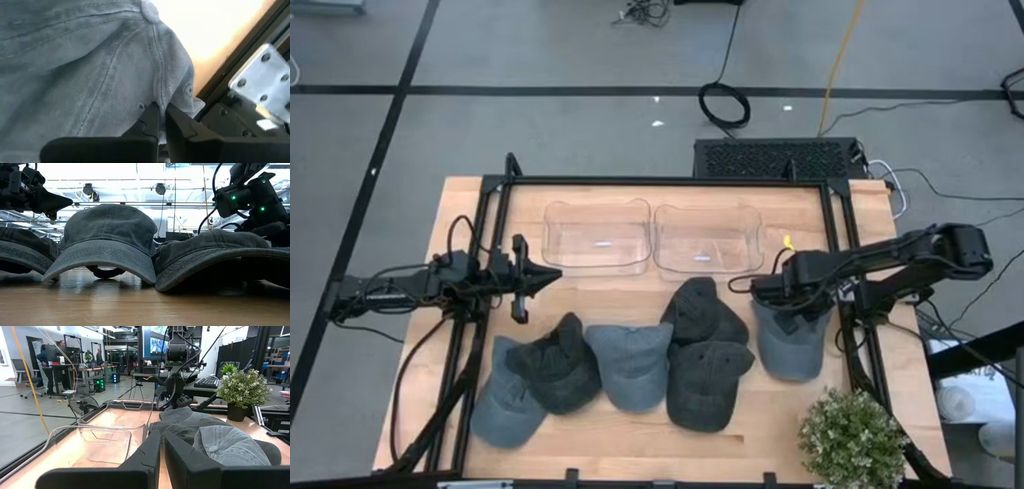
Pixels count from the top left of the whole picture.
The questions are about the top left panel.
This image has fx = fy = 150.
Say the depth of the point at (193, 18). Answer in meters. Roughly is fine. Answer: Somewhere near 0.13 m.
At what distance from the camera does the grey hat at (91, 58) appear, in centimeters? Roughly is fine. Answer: 12 cm, roughly.
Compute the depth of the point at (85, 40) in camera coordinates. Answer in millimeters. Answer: It's roughly 114 mm from the lens.
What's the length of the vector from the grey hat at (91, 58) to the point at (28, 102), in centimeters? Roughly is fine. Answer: roughly 6 cm
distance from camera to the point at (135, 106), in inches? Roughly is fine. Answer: 5 in or so.
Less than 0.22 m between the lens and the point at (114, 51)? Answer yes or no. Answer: yes
